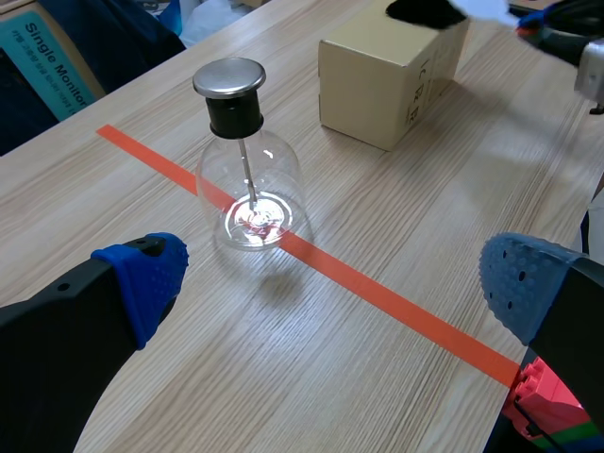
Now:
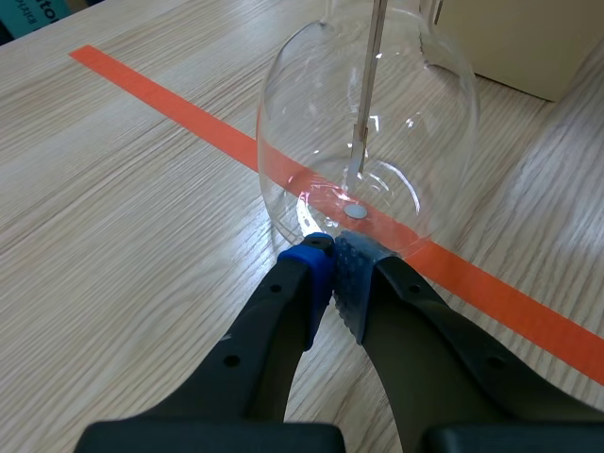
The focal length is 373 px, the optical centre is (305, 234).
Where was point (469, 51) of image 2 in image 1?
[340, 122]
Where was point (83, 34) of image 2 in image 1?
[104, 116]
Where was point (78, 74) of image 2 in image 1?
[103, 144]
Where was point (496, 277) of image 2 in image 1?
[329, 254]
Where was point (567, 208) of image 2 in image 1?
[377, 215]
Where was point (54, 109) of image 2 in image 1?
[90, 169]
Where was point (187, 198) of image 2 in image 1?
[169, 219]
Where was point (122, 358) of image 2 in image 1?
hidden
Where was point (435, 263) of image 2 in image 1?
[298, 248]
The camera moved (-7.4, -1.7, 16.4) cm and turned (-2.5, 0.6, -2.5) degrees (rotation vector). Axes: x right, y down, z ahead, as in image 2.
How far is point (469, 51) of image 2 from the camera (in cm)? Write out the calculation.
Match in image 1: (340, 122)
Lens distortion: small
With the camera's turn undone = (340, 122) rotated by (2.5, -0.6, 2.5) degrees = (342, 106)
Disparity in x = 342 - 469 = -127 px
Pixels from centre = 342 - 305 = 37 px
Depth = (focal length · move right - pixels from centre · move ahead) / disparity = (373 · (-7.4) - 37 · 16.4) / (-127) = (-2760.2 - 606.8) / (-127) = -3367 / (-127) = 26.5 cm
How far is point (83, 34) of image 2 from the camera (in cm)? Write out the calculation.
Match in image 1: (104, 116)
Lens distortion: small
With the camera's turn undone = (104, 116) rotated by (2.5, -0.6, 2.5) degrees = (102, 88)
Disparity in y = 88 - 34 = 54 px
Pixels from centre = 88 - 234 = -146 px
Depth = (focal length · move down - pixels from centre · move ahead) / disparity = (373 · (-1.7) - (-146) · 16.4) / 54 = (-634.1 - (-2394.4)) / 54 = 1760.3 / 54 = 32.6 cm
